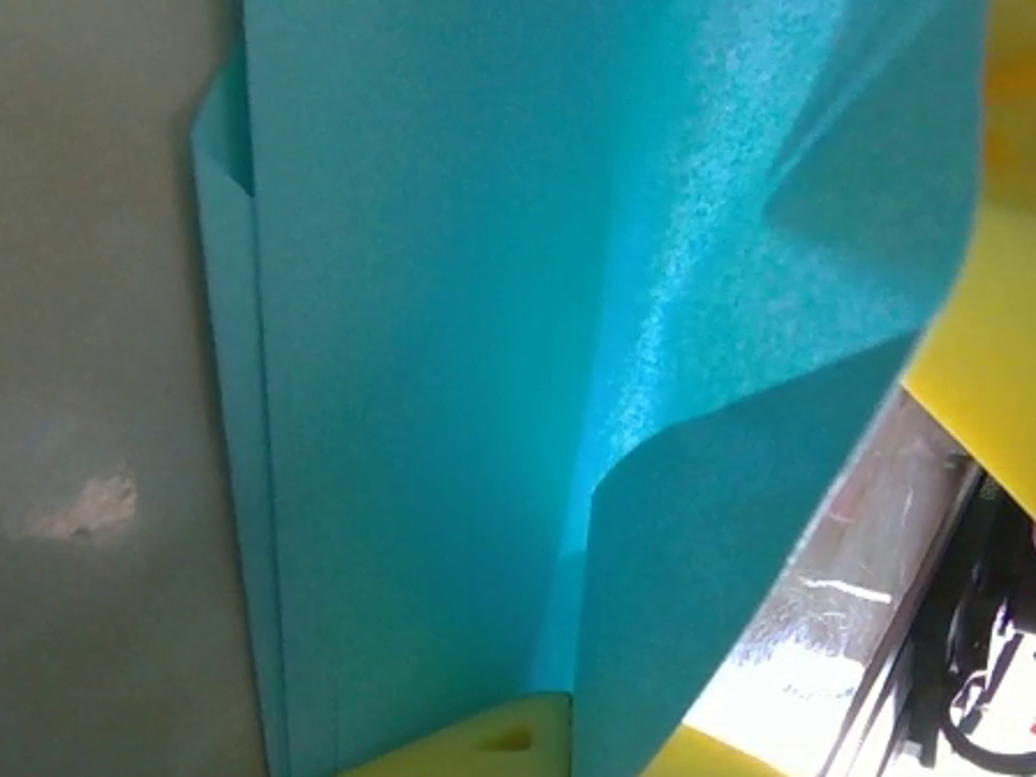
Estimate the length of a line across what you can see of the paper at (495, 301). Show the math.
Actual size ≈ 5.2 cm
Opposite edges: (209, 266), (907, 352)
Apparent size = √((907 - 209)² + (352 - 266)²) = 703 px
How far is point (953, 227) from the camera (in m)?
0.070
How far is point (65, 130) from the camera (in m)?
0.052
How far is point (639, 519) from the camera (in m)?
0.085
